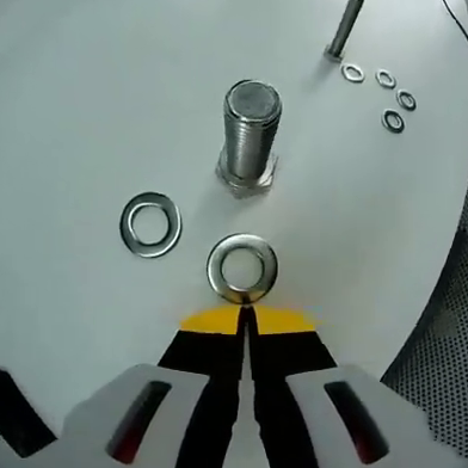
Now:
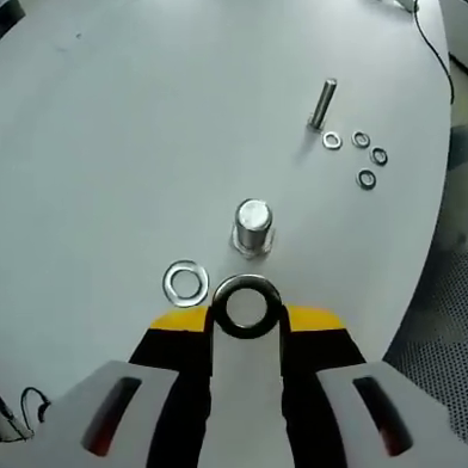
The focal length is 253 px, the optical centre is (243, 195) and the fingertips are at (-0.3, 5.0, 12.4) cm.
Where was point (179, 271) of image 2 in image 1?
[144, 207]
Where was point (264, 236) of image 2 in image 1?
[264, 162]
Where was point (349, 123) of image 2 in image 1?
[373, 59]
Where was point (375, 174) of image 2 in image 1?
[403, 118]
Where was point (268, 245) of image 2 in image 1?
[267, 177]
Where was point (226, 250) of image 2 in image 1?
[210, 184]
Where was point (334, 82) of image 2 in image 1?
out of view
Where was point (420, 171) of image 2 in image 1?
[452, 126]
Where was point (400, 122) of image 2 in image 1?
[429, 72]
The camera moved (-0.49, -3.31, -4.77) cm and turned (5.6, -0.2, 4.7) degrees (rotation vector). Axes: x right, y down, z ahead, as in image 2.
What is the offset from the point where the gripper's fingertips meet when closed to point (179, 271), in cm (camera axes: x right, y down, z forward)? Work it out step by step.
In image 1: (144, 207)
Lens distortion: small
With the camera's turn undone = (144, 207) rotated by (-5.6, 0.2, -4.7) degrees = (146, 240)
Parallax in x = 146 − 179 = -33 px
Pixels from centre = 146 − 243 = -97 px
Depth = (focal length × move right − pixels from centre × move ahead) / parallax = (253 × (-0.49) − (-97) × (-4.77)) / (-33) = (-123.97 − 462.69) / (-33) = -586.66 / (-33) = 17.8 cm
Right of the camera ≈ -4.7 cm
Down from the camera ≈ 5.6 cm
From the fingertips = (right, down, depth) − fingertips = (-4.7, 5.6, 17.8) − (-0.3, 5.0, 12.4) = (-4.4, 0.6, 5.4) cm
Between the fingers? no
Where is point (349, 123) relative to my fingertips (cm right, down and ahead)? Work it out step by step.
In image 1: (373, 59)
Lens distortion: too large to triangulate
Estimated depth ≈ 23.2 cm
Right of the camera ≈ 10.7 cm
Down from the camera ≈ -7.2 cm
From the fingertips = (right, down, depth) − fingertips = (10.7, -7.2, 23.2) − (-0.3, 5.0, 12.4) = (11.0, -12.2, 10.8) cm
Between the fingers? no
